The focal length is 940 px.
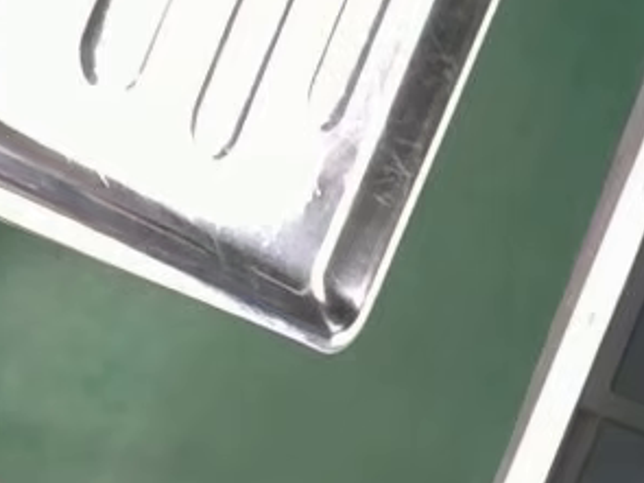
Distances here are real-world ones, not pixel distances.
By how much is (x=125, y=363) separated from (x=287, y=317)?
106 millimetres

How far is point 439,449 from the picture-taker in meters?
0.620

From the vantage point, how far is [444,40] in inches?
13.62

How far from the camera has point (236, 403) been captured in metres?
0.447

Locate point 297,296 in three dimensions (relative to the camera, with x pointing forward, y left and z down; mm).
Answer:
(318, 8, 19)

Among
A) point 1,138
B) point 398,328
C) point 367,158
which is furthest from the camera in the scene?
point 398,328

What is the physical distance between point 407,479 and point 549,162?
0.747ft

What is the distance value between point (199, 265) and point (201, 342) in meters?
0.148

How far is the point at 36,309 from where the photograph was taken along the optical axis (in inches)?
13.55

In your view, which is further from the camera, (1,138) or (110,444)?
(110,444)

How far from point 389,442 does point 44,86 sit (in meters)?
0.383

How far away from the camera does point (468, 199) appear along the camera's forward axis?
563 mm

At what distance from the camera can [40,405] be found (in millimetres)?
356

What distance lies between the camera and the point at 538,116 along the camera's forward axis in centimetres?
60.2

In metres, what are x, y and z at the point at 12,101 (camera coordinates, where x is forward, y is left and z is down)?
(0.231, 0.074, -0.033)

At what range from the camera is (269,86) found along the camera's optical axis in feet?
0.961

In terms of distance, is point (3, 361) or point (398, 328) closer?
point (3, 361)

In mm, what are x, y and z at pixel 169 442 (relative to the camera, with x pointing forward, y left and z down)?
(415, 68, 90)

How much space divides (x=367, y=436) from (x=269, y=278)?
10.50 inches

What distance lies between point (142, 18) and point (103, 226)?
0.183 feet

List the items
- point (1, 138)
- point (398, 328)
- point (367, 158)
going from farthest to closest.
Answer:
point (398, 328) > point (367, 158) > point (1, 138)

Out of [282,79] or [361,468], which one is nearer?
[282,79]

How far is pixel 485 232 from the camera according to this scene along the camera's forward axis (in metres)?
0.589
